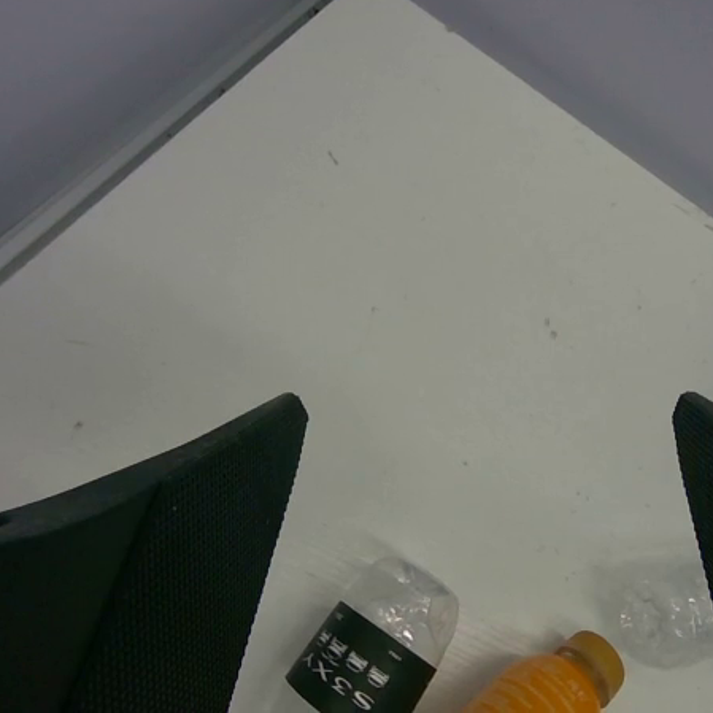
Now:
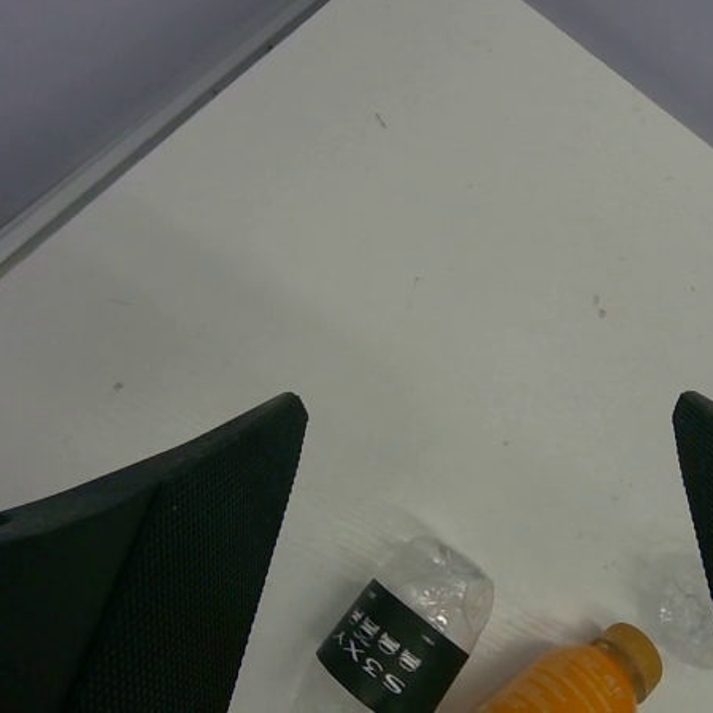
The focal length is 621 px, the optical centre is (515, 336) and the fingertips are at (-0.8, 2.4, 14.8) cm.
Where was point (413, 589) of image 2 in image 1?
[379, 608]
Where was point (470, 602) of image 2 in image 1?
[435, 617]
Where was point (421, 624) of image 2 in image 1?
[388, 641]
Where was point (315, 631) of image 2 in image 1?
[283, 656]
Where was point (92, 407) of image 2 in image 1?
[53, 448]
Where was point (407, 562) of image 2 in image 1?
[373, 583]
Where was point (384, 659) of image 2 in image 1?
[353, 677]
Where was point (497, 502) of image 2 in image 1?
[459, 521]
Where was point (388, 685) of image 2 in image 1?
[357, 702]
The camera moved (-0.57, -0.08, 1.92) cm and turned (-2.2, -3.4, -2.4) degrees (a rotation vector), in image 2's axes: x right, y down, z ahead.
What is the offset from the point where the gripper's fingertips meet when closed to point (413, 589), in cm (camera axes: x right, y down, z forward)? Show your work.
Same point in image 1: (379, 608)
Lens distortion: small
Without the rotation = (379, 608) rotated by (2.2, 3.4, 2.4) degrees = (409, 572)
Disparity in y = 572 − 589 = -17 px
Pixels from centre = 572 − 336 = 236 px
Depth = (focal length × move down − pixels from centre × move ahead) / disparity = (621 × (-0.08) − 236 × 1.92) / (-17) = (-49.68 − 453.12) / (-17) = -502.8 / (-17) = 29.6 cm
Right of the camera = (x − centre x) × depth / focal length = (413 − 515) × 29.6 / 621 = -4.9 cm
Down from the camera = (y − centre y) × depth / focal length = (589 − 336) × 29.6 / 621 = 12.1 cm
From the fingertips = (right, down, depth) − fingertips = (-4.9, 12.1, 29.6) − (-0.8, 2.4, 14.8) = (-4.1, 9.7, 14.8) cm
Between the fingers? no
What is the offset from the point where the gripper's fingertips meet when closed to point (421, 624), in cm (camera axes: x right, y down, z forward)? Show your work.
Same point in image 1: (388, 641)
Lens distortion: small
Without the rotation = (388, 641) rotated by (2.2, 3.4, 2.4) degrees = (416, 604)
Disparity in y = 604 − 624 = -20 px
Pixels from centre = 604 − 336 = 268 px
Depth = (focal length × move down − pixels from centre × move ahead) / disparity = (621 × (-0.08) − 268 × 1.92) / (-20) = (-49.68 − 514.56) / (-20) = -564.24 / (-20) = 28.2 cm
Right of the camera = (x − centre x) × depth / focal length = (421 − 515) × 28.2 / 621 = -4.3 cm
Down from the camera = (y − centre y) × depth / focal length = (624 − 336) × 28.2 / 621 = 13.1 cm
From the fingertips = (right, down, depth) − fingertips = (-4.3, 13.1, 28.2) − (-0.8, 2.4, 14.8) = (-3.5, 10.7, 13.4) cm
Between the fingers? no
